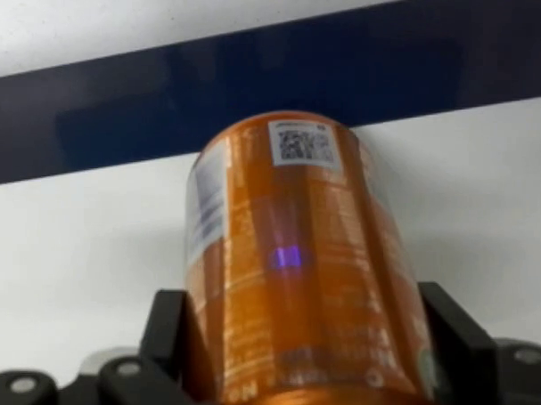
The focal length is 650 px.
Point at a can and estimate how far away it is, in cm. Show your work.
Location: (299, 230)
Endpoints: (186, 285), (412, 279)
Apparent size = √((412 − 186)² + (285 − 279)²) = 226 px
True size ≈ 5.2 cm
Depth = focal length × true size ÷ apparent size = 650 × 5.2 ÷ 226 = 15.0 cm
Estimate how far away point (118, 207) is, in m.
0.214
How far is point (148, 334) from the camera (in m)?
0.143
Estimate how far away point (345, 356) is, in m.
0.123
